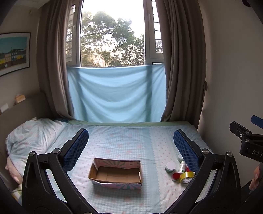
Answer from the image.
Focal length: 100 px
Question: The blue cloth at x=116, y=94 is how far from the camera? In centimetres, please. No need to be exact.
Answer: 125

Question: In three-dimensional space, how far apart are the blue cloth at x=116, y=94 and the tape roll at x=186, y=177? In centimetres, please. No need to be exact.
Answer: 113

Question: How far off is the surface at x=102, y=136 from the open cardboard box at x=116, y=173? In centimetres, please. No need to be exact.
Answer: 43

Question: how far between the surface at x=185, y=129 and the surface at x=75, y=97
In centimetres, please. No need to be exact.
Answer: 146

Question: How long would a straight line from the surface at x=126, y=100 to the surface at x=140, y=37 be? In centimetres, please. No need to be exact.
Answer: 81

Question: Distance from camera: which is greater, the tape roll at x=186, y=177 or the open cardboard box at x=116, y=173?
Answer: open cardboard box

